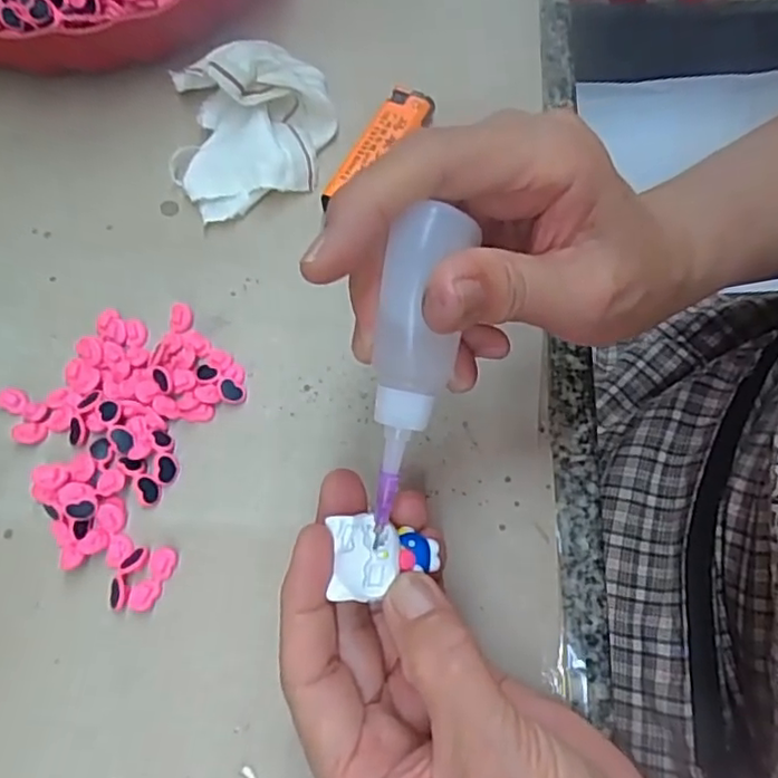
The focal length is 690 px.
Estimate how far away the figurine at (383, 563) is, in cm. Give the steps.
Endpoints: (332, 559), (441, 559)
Real size ≈ 3.3 cm
Size in pixels = 441 - 332 = 109 px
Distance = focal length · real size / size in pixels = 690 · 3.3 / 109 = 20.9 cm
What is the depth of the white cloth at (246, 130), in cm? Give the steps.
Endpoints: (238, 40), (238, 217)
Real size ≈ 8.5 cm
Size in pixels = 217 - 40 = 177 px
Distance = focal length · real size / size in pixels = 690 · 8.5 / 177 = 33.1 cm
